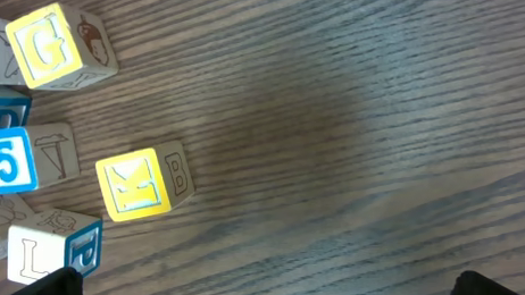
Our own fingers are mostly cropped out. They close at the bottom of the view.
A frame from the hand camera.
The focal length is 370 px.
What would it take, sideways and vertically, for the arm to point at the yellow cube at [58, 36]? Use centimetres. 9.4 left, 5.2 up
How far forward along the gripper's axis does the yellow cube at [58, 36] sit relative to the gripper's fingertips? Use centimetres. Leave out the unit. 9.2
